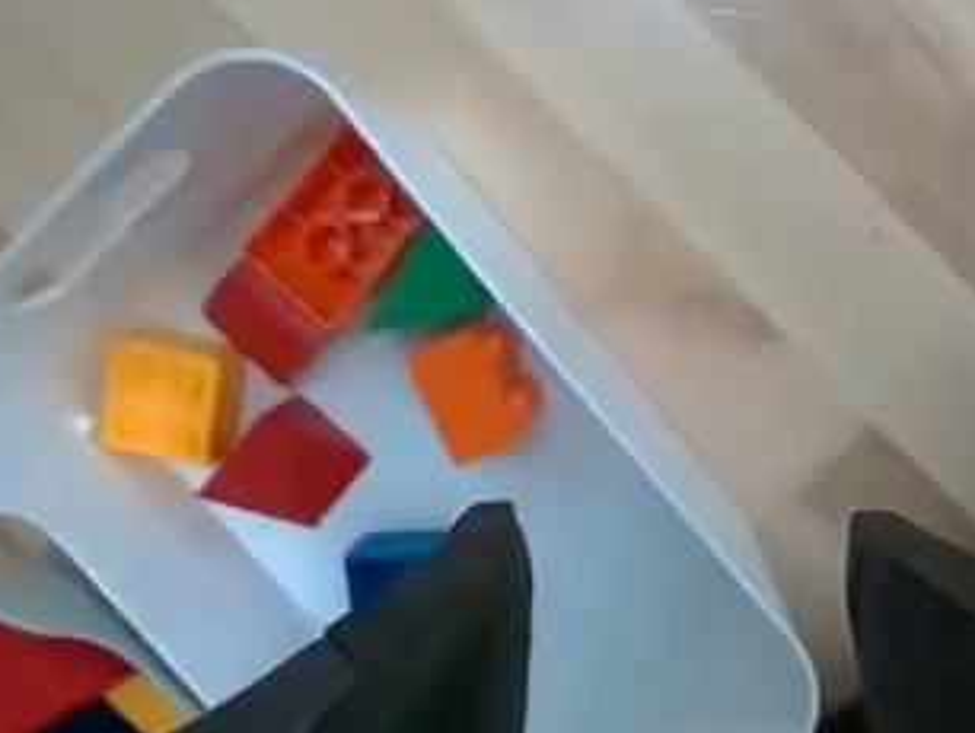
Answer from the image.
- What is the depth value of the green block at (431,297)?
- 26.8 centimeters.
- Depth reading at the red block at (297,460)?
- 30.1 centimeters.
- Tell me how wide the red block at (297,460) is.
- 3.1 centimeters.
